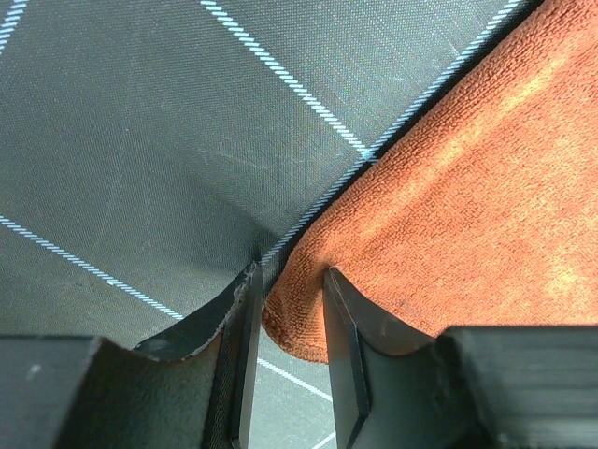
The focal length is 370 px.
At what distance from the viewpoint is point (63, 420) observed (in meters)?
0.03

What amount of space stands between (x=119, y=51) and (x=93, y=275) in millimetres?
87

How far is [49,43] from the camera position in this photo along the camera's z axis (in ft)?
0.35

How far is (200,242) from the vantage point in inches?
5.73

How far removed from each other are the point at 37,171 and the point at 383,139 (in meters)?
0.12

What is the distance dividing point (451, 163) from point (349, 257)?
5.2cm

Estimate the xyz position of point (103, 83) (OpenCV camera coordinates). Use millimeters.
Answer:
(-62, -45, 115)

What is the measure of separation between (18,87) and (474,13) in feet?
0.48

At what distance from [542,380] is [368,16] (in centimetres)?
11.3

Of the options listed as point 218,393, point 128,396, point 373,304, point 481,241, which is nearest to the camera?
point 128,396

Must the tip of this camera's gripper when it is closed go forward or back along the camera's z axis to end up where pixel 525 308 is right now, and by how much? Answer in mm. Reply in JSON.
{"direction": "forward", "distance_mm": 26}

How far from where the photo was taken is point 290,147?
13.1 cm

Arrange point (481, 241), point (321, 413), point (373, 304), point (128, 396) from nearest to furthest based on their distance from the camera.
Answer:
point (128, 396)
point (373, 304)
point (481, 241)
point (321, 413)

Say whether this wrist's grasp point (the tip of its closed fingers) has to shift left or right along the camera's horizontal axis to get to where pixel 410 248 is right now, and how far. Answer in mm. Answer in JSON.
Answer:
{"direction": "right", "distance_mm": 48}

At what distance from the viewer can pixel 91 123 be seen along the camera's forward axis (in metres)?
0.12

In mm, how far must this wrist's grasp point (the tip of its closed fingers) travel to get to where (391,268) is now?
42

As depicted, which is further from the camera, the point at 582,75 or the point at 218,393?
the point at 582,75

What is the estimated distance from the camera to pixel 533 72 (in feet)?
0.39

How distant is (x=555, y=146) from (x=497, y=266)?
5.4 cm

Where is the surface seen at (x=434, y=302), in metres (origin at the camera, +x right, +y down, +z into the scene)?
(0.061, 0.035, 0.166)

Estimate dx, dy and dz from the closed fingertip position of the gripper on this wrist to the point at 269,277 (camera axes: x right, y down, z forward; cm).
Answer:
(-1.0, 0.3, 0.8)

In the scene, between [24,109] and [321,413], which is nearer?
[24,109]

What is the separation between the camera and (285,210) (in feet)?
0.47

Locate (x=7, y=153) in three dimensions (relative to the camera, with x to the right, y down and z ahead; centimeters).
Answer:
(-9.9, -2.4, 12.2)

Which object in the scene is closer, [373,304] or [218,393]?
[218,393]

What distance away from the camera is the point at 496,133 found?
128 millimetres

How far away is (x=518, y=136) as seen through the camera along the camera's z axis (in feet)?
0.43
